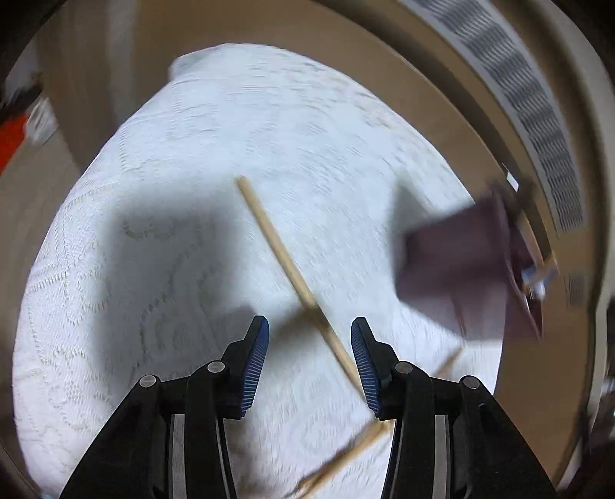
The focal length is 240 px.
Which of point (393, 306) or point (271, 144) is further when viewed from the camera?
point (393, 306)

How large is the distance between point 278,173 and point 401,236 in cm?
12.8

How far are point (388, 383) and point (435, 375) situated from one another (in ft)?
0.619

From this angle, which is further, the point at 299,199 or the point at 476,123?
the point at 476,123

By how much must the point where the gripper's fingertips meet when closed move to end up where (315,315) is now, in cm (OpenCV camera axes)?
(0.5, 0.3, 2.6)

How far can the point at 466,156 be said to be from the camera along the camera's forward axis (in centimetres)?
25.0

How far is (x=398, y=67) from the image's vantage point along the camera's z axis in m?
0.187

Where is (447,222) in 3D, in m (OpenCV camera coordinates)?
(0.116, -0.031, 0.170)

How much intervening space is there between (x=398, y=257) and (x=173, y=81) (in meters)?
0.268

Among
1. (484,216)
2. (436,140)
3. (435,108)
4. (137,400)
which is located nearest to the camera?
(137,400)

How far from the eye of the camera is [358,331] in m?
0.104

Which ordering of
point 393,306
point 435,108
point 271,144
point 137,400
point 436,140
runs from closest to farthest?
1. point 137,400
2. point 271,144
3. point 393,306
4. point 435,108
5. point 436,140

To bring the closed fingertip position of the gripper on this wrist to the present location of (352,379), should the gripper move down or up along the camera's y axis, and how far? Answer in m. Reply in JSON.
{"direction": "down", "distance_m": 0.055}

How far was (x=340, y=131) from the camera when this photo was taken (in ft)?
0.691

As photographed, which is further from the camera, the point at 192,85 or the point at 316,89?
the point at 316,89

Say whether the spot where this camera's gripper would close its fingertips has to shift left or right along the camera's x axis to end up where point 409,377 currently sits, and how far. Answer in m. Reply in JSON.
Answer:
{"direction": "right", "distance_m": 0.035}

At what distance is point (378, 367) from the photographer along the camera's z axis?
7.7 cm

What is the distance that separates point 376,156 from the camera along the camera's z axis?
0.226 m

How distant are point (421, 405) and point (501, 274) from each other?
0.110 metres

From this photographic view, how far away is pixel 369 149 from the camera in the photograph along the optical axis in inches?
8.80

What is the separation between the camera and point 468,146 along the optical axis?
236 millimetres

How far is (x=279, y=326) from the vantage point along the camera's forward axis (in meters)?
0.144

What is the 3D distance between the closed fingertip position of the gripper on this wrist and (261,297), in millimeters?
33

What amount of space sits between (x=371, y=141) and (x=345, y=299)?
0.173 m

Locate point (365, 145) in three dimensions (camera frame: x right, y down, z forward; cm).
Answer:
(6.0, -11.9, 22.2)

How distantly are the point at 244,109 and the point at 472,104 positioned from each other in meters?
0.258

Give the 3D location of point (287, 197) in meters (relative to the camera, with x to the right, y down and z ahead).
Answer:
(-0.015, -0.045, 0.167)
